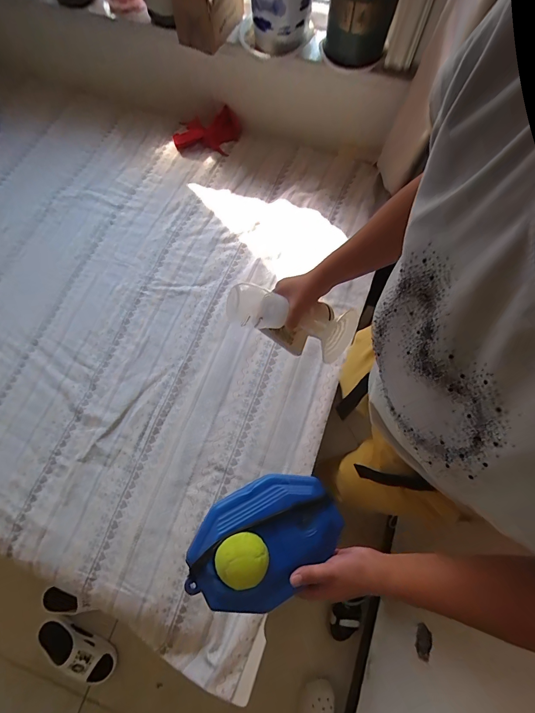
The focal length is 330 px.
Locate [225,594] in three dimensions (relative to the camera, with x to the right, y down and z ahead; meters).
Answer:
(-0.052, 0.289, 0.359)

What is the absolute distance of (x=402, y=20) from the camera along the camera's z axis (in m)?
0.988

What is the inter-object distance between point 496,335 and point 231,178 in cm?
117.4

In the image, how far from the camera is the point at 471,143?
0.826 ft

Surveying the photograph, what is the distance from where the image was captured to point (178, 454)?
796 millimetres

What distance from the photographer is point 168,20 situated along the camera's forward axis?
122.0cm

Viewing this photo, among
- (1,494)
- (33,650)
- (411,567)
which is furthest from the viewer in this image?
(33,650)

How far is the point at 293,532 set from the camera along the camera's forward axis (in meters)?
0.394

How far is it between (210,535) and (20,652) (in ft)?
4.194

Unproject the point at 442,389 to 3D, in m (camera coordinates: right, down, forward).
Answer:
(0.138, 0.031, 0.272)

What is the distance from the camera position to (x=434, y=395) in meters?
0.277

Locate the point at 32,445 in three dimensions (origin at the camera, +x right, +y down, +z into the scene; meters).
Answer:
(-0.627, 0.246, 0.817)

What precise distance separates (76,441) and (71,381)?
0.174m

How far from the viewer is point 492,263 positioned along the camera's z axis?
233mm

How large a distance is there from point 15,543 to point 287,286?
871 millimetres

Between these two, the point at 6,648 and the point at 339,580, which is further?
the point at 6,648

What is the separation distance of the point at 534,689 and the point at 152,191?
157.3 centimetres

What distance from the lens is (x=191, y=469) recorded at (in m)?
0.782

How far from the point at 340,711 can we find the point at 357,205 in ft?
5.180

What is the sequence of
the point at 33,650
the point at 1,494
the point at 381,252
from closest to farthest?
the point at 381,252, the point at 1,494, the point at 33,650

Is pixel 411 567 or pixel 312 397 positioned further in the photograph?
pixel 312 397

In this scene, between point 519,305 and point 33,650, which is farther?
point 33,650

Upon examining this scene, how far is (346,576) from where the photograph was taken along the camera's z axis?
0.370 metres
